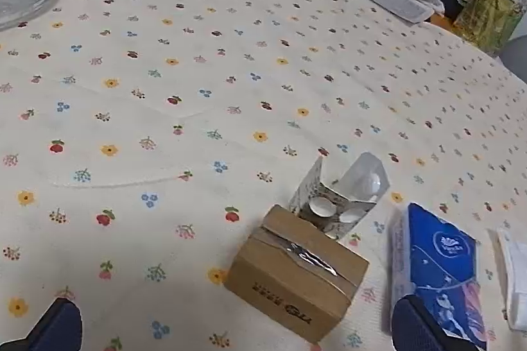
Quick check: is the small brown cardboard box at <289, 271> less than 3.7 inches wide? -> yes
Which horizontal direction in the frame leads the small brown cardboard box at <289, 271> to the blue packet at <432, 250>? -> right
